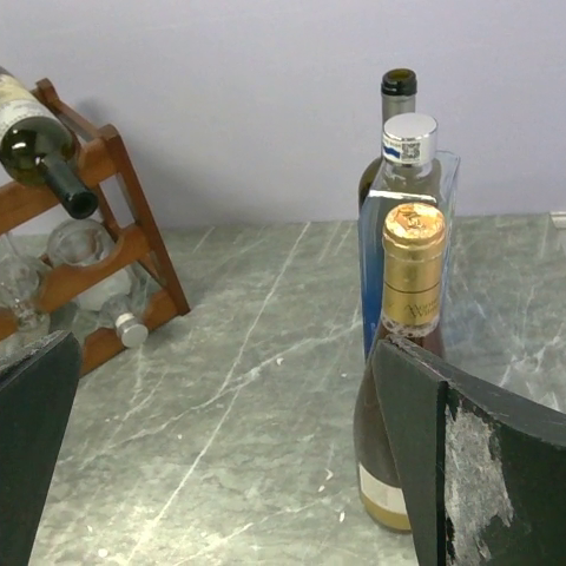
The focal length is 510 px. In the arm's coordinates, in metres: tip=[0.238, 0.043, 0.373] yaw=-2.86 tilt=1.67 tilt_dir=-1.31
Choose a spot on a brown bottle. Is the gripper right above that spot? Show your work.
Brown bottle: pixel (415, 221)
Going straight down, the gripper lands: below the image
Gap right in the image ≈ 0.079 m
Gap up in the image ≈ 0.100 m
Image right, in the arm's axes = (cos(yaw), sin(yaw)) = (cos(-2.86), sin(-2.86)) = (-0.961, -0.278)
Image up, in the arm's axes = (-sin(yaw), cos(yaw)) = (0.278, -0.961)
Move = gap right · image right + gap up · image up = 0.079 · (-0.961, -0.278) + 0.100 · (0.278, -0.961) = (-0.048, -0.118) m
Goal = tip + move = (0.238, 0.043) + (-0.048, -0.118) = (0.190, -0.075) m
Distance to move = √((-0.048)² + (-0.118)²) = 0.127 m
Lined up (within 0.02 m)? 0.127 ≥ 0.02, so no
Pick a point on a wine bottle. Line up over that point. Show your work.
Wine bottle: pixel (19, 126)
Going straight down, the gripper lands: below the image
Gap right in the image ≈ -0.233 m
Gap up in the image ≈ 0.362 m
Image right, in the arm's axes = (cos(yaw), sin(yaw)) = (cos(-2.86), sin(-2.86)) = (-0.961, -0.278)
Image up, in the arm's axes = (-sin(yaw), cos(yaw)) = (0.278, -0.961)
Move = gap right · image right + gap up · image up = -0.233 · (-0.961, -0.278) + 0.362 · (0.278, -0.961) = (0.325, -0.283) m
Goal = tip + move = (0.238, 0.043) + (0.325, -0.283) = (0.563, -0.240) m
Distance to move = √(0.325² + (-0.283)²) = 0.431 m
Lined up already (within 0.02 m)? 0.431 ≥ 0.02, so no
